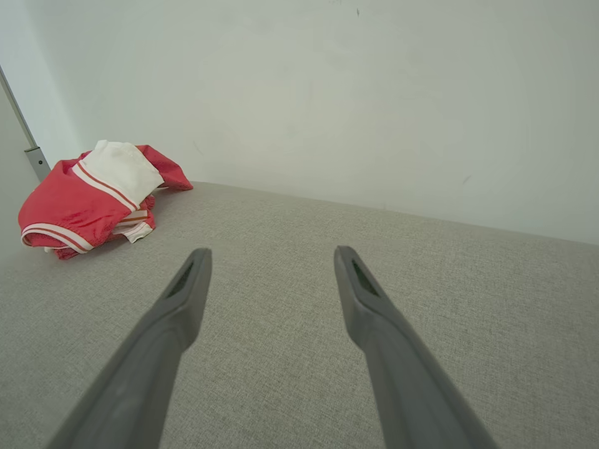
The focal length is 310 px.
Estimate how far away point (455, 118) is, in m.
0.451
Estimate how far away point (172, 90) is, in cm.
70.6
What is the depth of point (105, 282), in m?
0.328
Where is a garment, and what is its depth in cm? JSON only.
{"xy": [96, 193], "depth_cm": 37.9}
